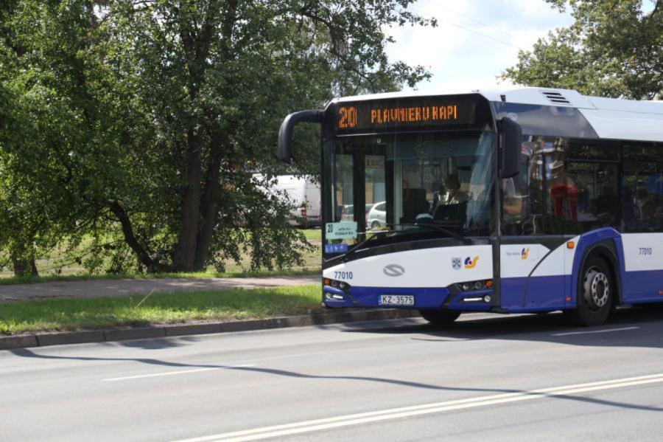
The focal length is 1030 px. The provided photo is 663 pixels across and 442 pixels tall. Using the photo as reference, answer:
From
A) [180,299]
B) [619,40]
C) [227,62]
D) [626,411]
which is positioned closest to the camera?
[626,411]

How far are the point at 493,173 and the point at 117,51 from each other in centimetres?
1505

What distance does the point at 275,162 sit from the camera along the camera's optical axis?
25.4m

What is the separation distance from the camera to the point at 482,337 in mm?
13570

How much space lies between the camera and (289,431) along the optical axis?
705cm

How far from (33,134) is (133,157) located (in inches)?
215

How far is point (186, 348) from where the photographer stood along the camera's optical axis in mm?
12805

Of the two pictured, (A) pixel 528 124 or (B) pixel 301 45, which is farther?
(B) pixel 301 45

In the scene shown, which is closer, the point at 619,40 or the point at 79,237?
the point at 79,237

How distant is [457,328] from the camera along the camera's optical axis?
48.9ft

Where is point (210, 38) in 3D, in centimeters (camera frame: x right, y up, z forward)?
(-308, 465, 2609)

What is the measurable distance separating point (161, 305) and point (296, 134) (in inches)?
413

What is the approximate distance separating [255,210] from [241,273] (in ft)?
22.7

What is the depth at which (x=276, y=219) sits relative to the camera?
29734 mm

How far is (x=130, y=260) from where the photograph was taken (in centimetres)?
2997

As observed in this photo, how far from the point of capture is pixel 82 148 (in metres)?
24.1

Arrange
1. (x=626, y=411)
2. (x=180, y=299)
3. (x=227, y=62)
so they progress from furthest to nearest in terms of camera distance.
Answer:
1. (x=227, y=62)
2. (x=180, y=299)
3. (x=626, y=411)

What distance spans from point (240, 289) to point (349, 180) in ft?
17.9

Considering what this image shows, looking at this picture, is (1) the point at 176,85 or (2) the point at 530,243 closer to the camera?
(2) the point at 530,243

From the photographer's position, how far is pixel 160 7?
25.6 m

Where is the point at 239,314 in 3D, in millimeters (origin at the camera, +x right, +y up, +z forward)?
(-1376, -1393, 15273)

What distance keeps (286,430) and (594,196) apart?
28.6 feet

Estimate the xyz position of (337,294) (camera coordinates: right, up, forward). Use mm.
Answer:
(76, -1013, 14109)
